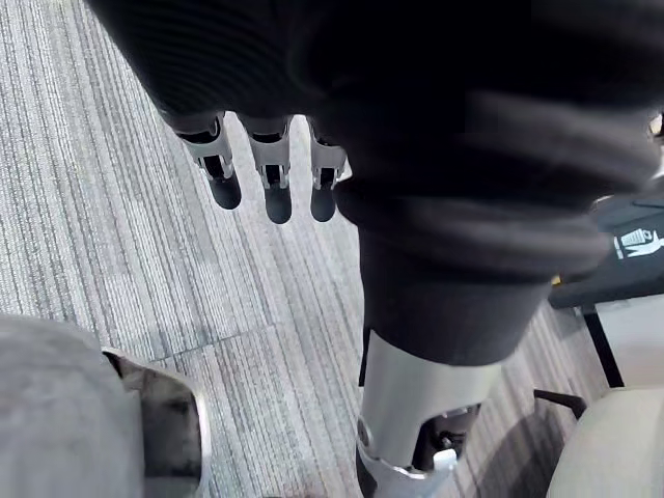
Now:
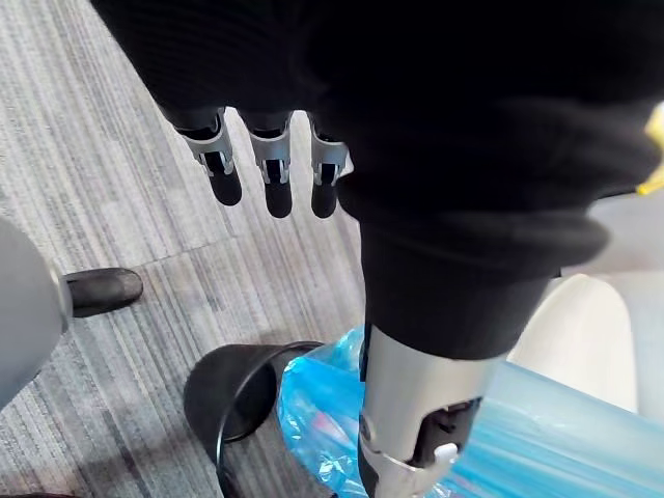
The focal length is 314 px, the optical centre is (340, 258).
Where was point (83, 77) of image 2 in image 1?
[111, 128]
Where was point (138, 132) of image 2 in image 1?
[169, 194]
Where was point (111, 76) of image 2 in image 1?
[146, 129]
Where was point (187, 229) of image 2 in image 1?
[214, 314]
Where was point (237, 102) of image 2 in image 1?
on the gripper
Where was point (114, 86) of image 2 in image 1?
[148, 140]
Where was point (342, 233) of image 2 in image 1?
hidden
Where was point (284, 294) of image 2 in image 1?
[332, 402]
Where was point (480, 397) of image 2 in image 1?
on the gripper
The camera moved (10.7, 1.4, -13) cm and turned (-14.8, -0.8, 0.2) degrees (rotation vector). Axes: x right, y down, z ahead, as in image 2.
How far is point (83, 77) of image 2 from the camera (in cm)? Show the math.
In image 1: (111, 128)
Lens distortion: small
Corrected for the turn = (111, 128) rotated by (14.8, 0.8, -0.2) degrees = (81, 22)
Parallax in y = 22 - 77 = -55 px
Pixels from centre = 22 - 258 = -236 px
Depth = (focal length * move down - pixels from centre * move ahead) / parallax = (314 * 1.4 - (-236) * (-13)) / (-55) = (439.6 - 3068) / (-55) = -2628.4 / (-55) = 47.8 cm
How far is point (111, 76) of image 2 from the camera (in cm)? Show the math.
In image 1: (146, 129)
Lens distortion: small
Corrected for the turn = (146, 129) rotated by (14.8, 0.8, -0.2) degrees = (121, 23)
Parallax in y = 23 - 76 = -53 px
Pixels from centre = 23 - 258 = -235 px
Depth = (focal length * move down - pixels from centre * move ahead) / parallax = (314 * 1.4 - (-235) * (-13)) / (-53) = (439.6 - 3055) / (-53) = -2615.4 / (-53) = 49.3 cm
